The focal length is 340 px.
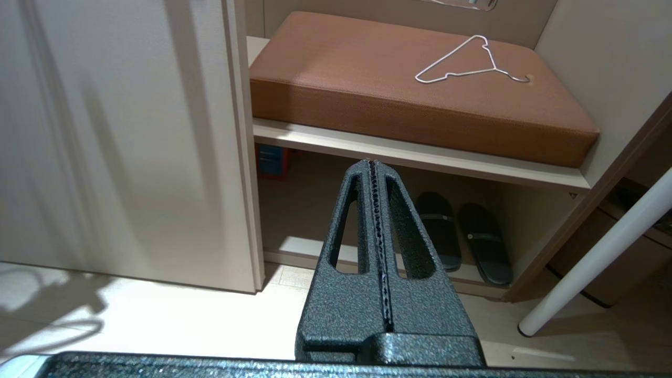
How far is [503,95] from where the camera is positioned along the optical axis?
667 mm

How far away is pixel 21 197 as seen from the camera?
0.687 m

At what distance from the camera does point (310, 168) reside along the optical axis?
3.693ft

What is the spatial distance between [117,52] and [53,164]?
298 mm

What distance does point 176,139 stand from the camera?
0.558 m

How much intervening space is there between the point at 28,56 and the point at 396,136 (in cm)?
59.2

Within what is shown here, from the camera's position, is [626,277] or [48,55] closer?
[48,55]

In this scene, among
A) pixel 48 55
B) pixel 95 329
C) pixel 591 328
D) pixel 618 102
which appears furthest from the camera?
pixel 591 328

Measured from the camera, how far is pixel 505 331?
2.767 ft

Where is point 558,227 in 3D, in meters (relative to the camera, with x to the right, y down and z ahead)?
(0.471, 0.076, 0.702)

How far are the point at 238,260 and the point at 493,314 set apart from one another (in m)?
0.661

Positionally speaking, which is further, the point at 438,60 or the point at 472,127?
the point at 438,60

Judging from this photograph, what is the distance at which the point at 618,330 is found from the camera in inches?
35.25

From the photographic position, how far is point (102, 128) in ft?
1.824

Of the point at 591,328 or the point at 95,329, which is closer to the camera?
the point at 95,329

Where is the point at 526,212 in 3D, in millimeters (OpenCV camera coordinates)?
(476, 52, 827)

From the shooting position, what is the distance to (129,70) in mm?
483

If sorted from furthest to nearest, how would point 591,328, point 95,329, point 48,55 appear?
point 591,328
point 95,329
point 48,55

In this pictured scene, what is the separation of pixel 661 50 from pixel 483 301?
642 mm

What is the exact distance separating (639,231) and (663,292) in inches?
25.74

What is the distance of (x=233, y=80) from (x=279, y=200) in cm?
56.6

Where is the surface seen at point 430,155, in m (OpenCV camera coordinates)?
(0.184, -0.069, 0.648)

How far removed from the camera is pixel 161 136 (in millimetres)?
557
